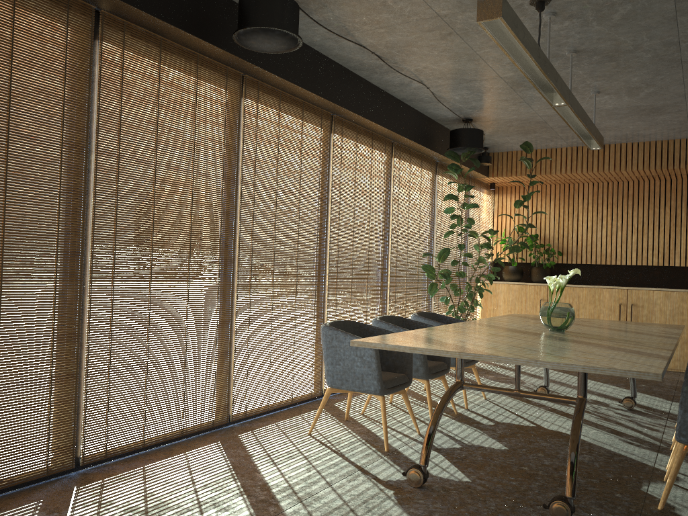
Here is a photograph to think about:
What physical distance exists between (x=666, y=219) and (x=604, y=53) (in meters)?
5.33

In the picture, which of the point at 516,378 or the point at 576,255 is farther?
the point at 576,255

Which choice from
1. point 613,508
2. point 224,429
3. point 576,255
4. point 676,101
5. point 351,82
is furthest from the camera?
point 576,255

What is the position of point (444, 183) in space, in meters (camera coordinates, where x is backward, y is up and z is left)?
(-9.23, 1.16, -1.56)

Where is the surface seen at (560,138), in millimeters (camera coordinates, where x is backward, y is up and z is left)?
(-9059, 1813, -3284)

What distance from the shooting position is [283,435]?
16.2 feet

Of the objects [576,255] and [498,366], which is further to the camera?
[576,255]

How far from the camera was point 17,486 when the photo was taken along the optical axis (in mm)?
3588

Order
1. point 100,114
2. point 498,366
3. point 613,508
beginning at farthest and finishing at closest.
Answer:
point 498,366 > point 100,114 > point 613,508

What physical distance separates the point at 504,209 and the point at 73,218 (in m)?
8.85

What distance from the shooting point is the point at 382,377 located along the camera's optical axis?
16.2 feet

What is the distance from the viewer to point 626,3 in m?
4.54

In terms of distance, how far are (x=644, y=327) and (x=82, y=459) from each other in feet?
16.7

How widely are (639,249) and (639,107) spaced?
3.52m

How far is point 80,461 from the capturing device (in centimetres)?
395

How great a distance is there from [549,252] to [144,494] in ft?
29.1

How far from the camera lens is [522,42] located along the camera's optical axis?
3.83m

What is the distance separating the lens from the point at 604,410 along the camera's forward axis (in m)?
6.32

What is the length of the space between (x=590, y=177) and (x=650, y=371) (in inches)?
295

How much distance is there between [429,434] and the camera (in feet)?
12.8

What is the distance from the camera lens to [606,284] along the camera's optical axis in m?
10.5

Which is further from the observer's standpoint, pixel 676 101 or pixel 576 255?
pixel 576 255

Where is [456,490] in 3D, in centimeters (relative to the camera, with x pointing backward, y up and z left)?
(-382, -149, -72)
